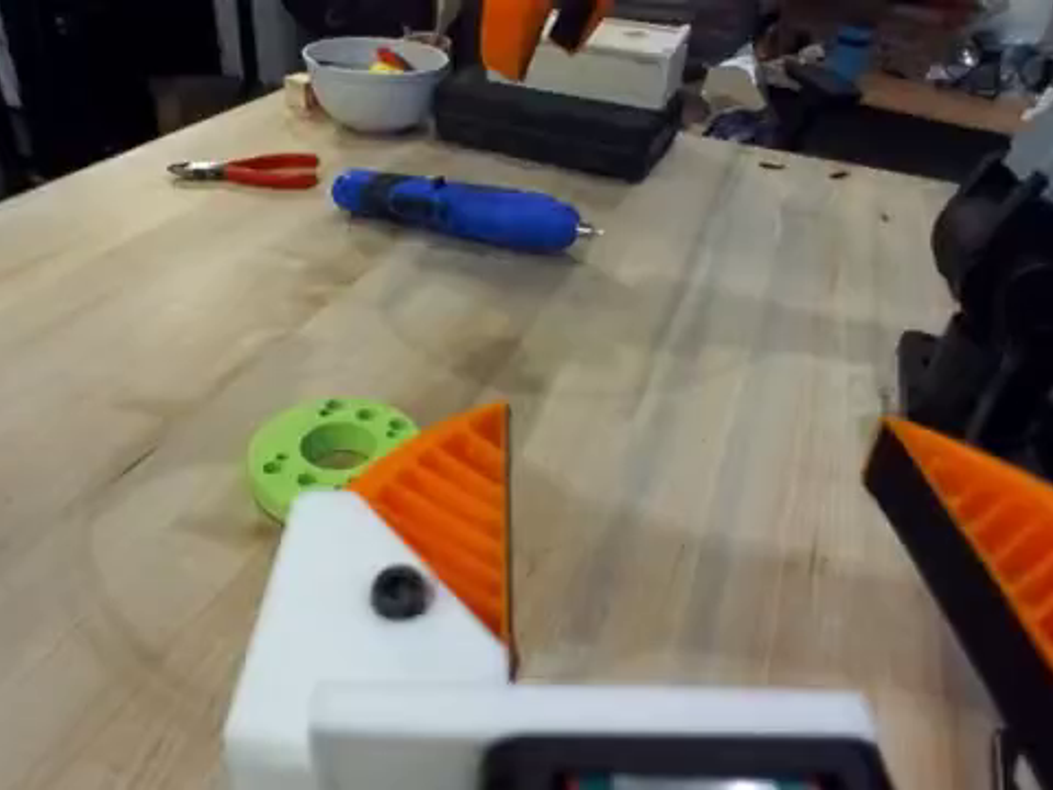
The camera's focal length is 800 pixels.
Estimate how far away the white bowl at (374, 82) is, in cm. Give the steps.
Actual size ≈ 12.9 cm
Opposite edges: (310, 85), (437, 85)
Size in the image = 437 - 310 = 127 px
Distance from the camera = focal length × actual size / size in the image = 800 × 12.9 / 127 = 81.3 cm
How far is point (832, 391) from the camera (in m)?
0.51
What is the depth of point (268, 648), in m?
0.12
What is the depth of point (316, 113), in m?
0.89
